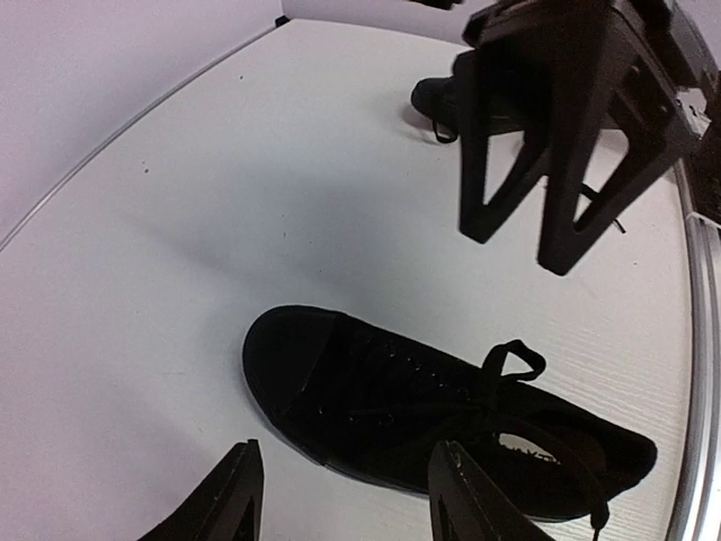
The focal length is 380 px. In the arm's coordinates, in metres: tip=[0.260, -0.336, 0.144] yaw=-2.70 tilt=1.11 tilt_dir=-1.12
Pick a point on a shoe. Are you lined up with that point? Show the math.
Shoe: at (358, 395)
Going straight down, the gripper lands at: (359, 493)
Gap right in the image ≈ 0.000 m
Gap up in the image ≈ 0.050 m
Image right, in the arm's axes = (cos(yaw), sin(yaw)) = (cos(-2.70), sin(-2.70)) = (-0.904, -0.427)
Image up, in the arm's axes = (-sin(yaw), cos(yaw)) = (0.427, -0.904)
Move = gap right × image right + gap up × image up = 0.000 × (-0.904, -0.427) + 0.050 × (0.427, -0.904) = (0.021, -0.045) m
Goal = tip + move = (0.260, -0.336) + (0.021, -0.045) = (0.281, -0.381) m
Length of the move = √(0.021² + (-0.045)²) = 0.050 m
Lined up (within 0.02 m)? 0.050 ≥ 0.02, so no
